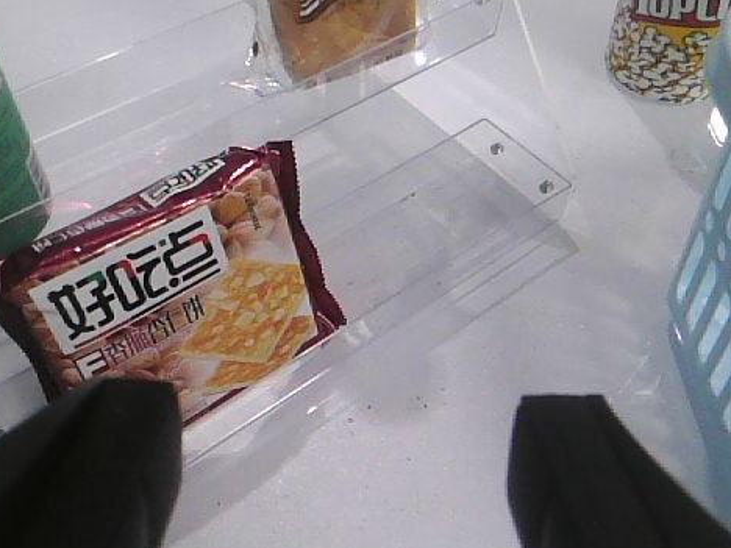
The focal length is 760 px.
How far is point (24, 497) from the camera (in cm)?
8.2
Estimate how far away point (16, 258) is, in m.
0.314
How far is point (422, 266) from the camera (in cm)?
47.2
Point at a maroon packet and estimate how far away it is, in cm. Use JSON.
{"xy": [188, 284], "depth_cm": 34.0}
